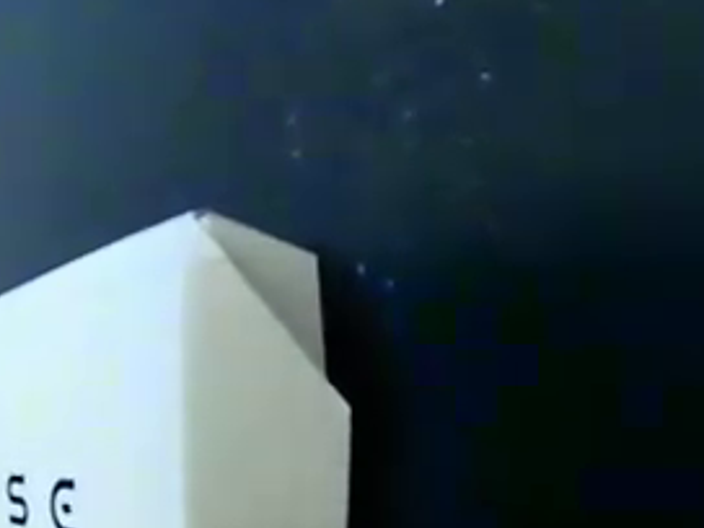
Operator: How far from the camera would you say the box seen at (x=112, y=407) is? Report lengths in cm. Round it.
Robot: about 10 centimeters
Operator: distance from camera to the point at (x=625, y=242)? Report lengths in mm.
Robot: about 109 millimeters
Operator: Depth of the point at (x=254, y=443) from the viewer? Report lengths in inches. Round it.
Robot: about 4 inches
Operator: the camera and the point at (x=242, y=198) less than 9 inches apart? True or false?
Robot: true
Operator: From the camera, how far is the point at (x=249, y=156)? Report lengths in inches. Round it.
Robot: about 6 inches
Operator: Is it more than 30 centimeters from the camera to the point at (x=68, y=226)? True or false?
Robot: false
